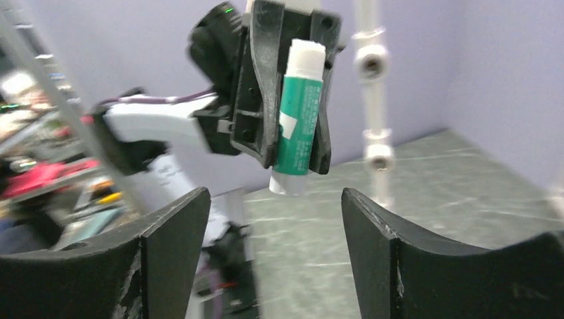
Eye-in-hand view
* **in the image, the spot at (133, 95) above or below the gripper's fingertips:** above
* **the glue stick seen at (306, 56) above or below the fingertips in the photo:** above
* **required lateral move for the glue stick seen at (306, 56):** right
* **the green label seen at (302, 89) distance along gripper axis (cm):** 3.1
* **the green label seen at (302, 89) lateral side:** right
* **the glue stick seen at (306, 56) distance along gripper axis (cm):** 4.2
